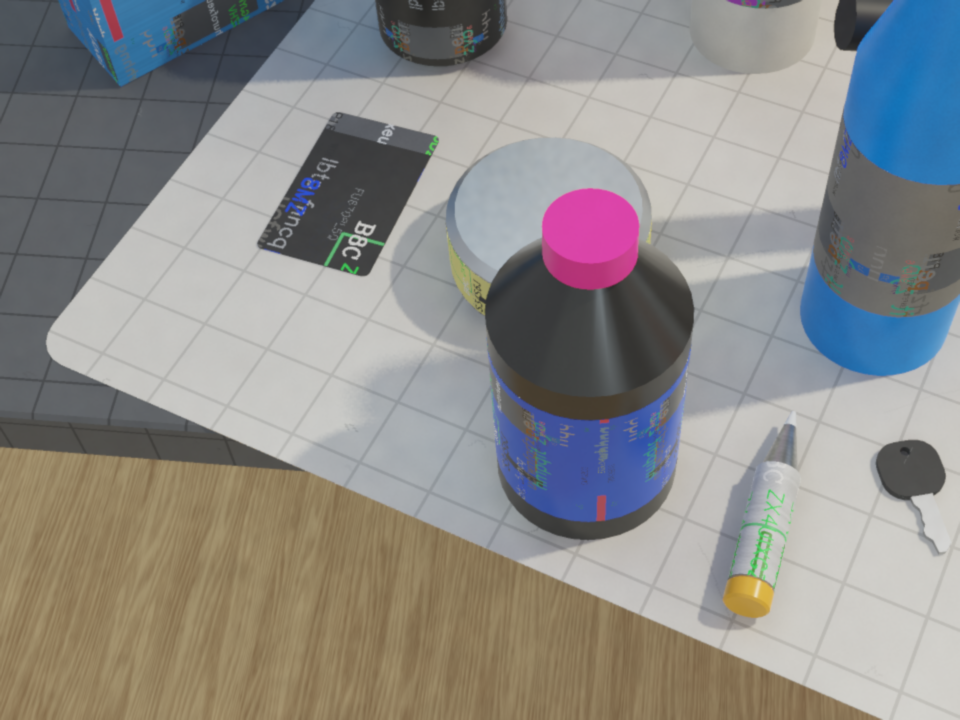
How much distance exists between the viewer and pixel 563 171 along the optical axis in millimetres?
595

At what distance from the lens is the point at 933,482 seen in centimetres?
53.9

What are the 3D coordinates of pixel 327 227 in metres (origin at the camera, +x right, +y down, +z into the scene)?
(-0.067, -0.058, 0.629)

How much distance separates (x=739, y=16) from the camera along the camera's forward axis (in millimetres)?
643

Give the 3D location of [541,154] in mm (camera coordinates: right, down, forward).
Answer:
(26, -87, 601)

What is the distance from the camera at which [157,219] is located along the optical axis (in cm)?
63.8

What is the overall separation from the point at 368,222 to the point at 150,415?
0.129 meters

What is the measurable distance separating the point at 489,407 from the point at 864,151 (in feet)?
0.587

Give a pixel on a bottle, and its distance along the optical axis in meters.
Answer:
[588, 369], 0.452 meters

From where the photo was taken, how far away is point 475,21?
2.160 ft

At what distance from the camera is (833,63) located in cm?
67.1

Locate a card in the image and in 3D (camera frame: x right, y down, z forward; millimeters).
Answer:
(349,194), at (-59, -74, 639)

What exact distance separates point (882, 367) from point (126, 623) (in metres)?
0.821

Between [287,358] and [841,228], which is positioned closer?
[841,228]

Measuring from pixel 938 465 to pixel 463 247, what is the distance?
8.01 inches

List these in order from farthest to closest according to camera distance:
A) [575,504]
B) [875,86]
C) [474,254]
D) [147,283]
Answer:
[147,283] → [474,254] → [575,504] → [875,86]

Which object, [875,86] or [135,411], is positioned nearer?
[875,86]

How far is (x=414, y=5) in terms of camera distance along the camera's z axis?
2.119 ft

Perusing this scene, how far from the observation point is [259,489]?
4.189 feet
